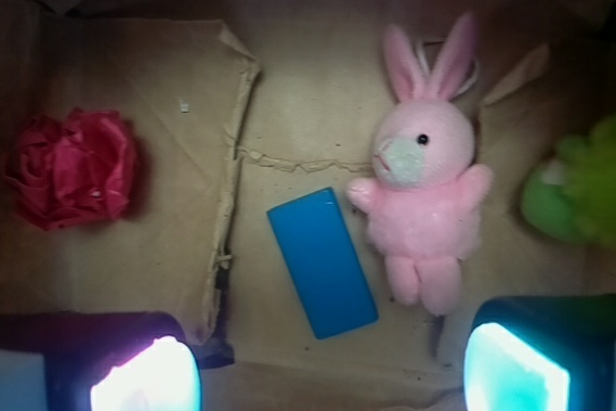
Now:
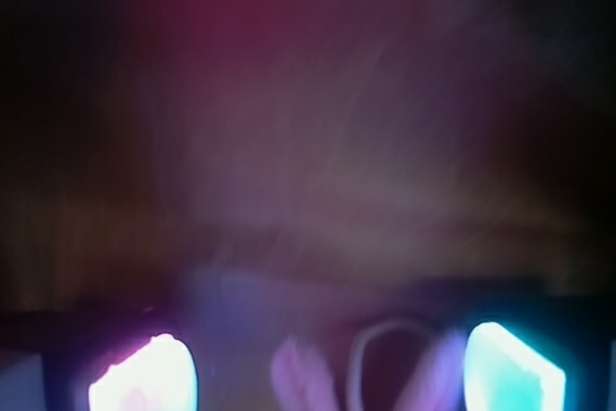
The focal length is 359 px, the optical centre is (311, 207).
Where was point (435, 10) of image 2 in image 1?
out of view
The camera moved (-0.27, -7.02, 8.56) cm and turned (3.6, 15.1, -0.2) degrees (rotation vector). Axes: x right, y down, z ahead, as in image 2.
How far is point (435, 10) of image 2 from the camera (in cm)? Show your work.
In image 1: out of view, so can't triangulate
Estimated depth: about 8.3 cm
